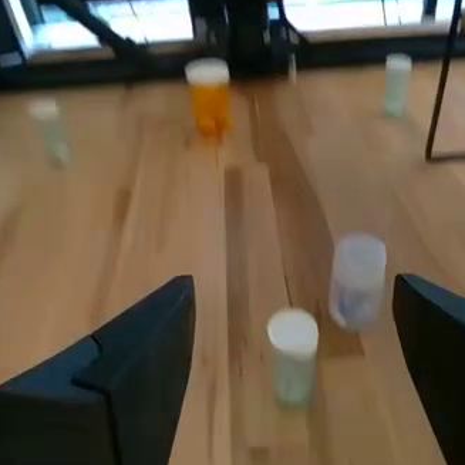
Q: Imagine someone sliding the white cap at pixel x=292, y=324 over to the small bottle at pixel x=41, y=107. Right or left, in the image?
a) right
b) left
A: b
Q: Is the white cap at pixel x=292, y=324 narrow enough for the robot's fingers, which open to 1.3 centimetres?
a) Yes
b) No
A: b
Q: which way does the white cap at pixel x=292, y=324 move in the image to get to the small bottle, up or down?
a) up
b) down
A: a
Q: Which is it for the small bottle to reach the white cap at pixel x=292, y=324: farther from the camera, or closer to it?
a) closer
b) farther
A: a
